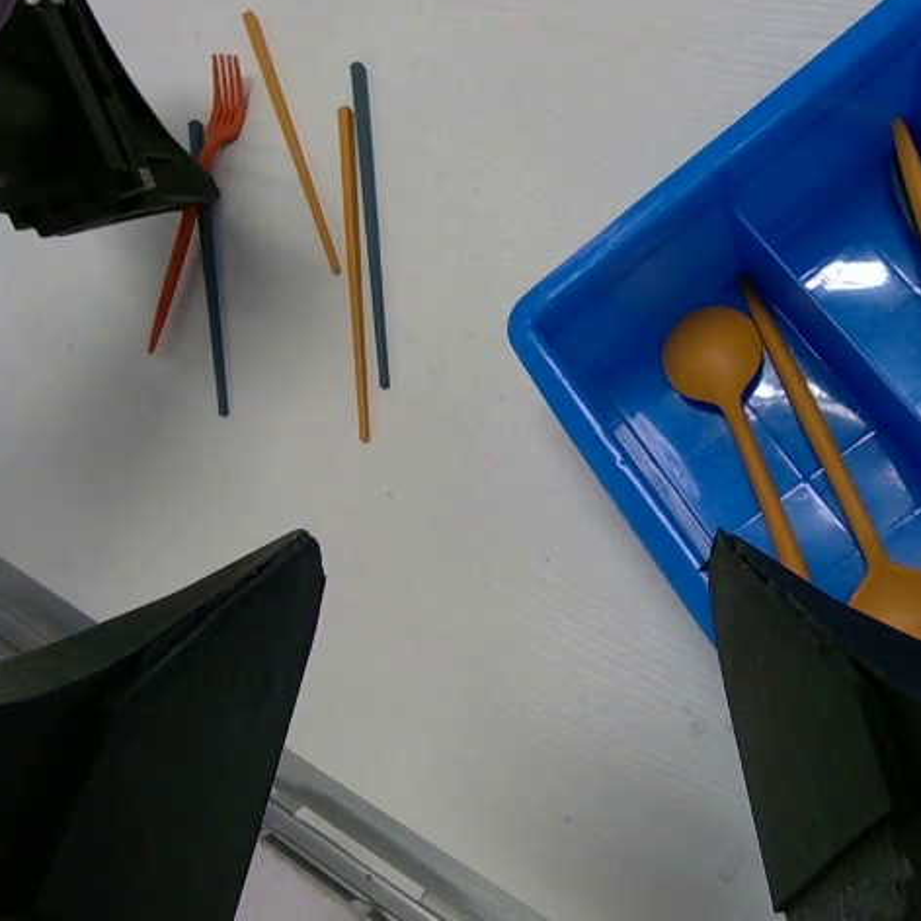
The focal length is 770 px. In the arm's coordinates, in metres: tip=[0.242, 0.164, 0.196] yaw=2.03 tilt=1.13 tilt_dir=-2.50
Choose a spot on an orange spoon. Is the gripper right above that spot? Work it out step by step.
Orange spoon: at (894, 594)
Going straight down, the gripper lands at: (685, 591)
Error right in the picture ≈ 0.079 m
Error up in the picture ≈ -0.002 m
Picture right, in the arm's axes = (cos(yaw), sin(yaw)) = (cos(2.03), sin(2.03)) = (-0.443, 0.896)
Picture up, in the arm's axes = (-sin(yaw), cos(yaw)) = (-0.896, -0.443)
Move = error right × picture right + error up × picture up = 0.079 × (-0.443, 0.896) + (-0.002) × (-0.896, -0.443) = (-0.033, 0.072) m
Goal = tip + move = (0.242, 0.164) + (-0.033, 0.072) = (0.209, 0.236) m
Length of the move = √((-0.033)² + 0.072²) = 0.079 m
Lined up (within 0.02 m)? 0.079 ≥ 0.02, so no
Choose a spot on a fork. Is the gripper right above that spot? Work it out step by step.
Fork: at (227, 120)
Going straight down, the gripper lands at: (685, 591)
Error right in the picture ≈ -0.260 m
Error up in the picture ≈ 0.277 m
Picture right, in the arm's axes = (cos(yaw), sin(yaw)) = (cos(2.03), sin(2.03)) = (-0.443, 0.896)
Picture up, in the arm's axes = (-sin(yaw), cos(yaw)) = (-0.896, -0.443)
Move = error right × picture right + error up × picture up = -0.260 × (-0.443, 0.896) + 0.277 × (-0.896, -0.443) = (-0.133, -0.356) m
Goal = tip + move = (0.242, 0.164) + (-0.133, -0.356) = (0.109, -0.192) m
Length of the move = √((-0.133)² + (-0.356)²) = 0.380 m
Lined up (within 0.02 m)? 0.380 ≥ 0.02, so no
